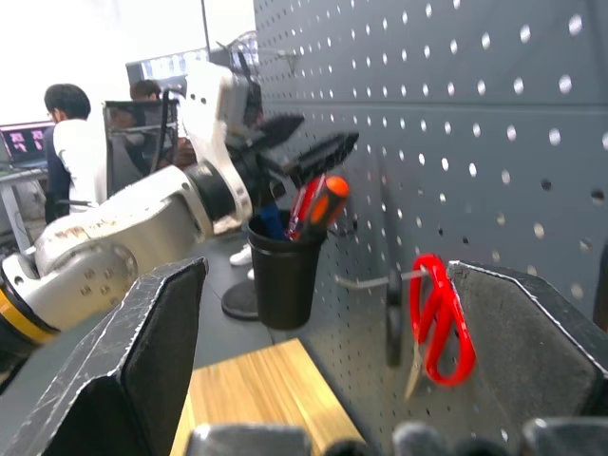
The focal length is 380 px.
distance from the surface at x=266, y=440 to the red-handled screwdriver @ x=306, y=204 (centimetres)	33.2
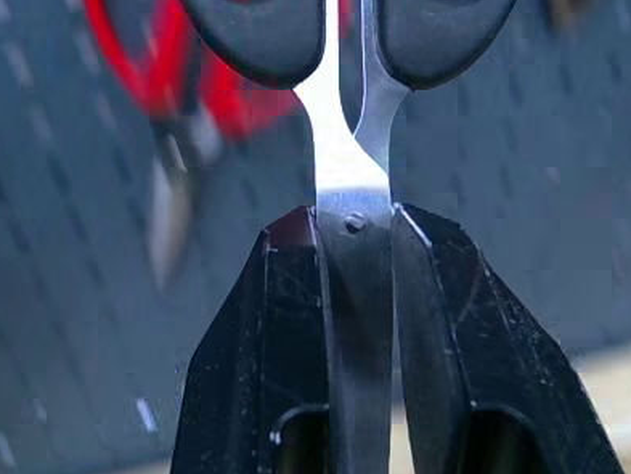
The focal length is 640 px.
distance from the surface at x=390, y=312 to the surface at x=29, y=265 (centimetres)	22.0
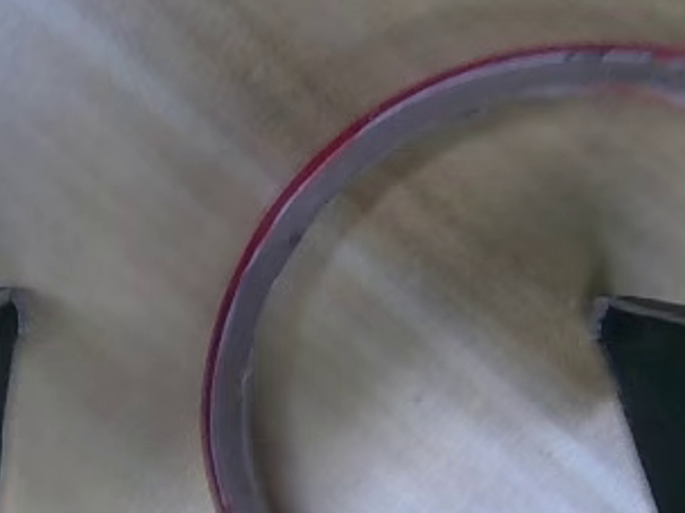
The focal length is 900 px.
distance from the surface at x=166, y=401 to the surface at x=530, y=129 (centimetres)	5.4
